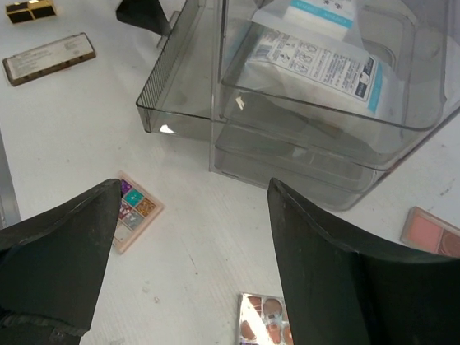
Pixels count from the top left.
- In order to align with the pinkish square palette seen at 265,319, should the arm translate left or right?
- right
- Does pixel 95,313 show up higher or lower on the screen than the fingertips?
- lower
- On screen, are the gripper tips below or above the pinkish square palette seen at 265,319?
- above
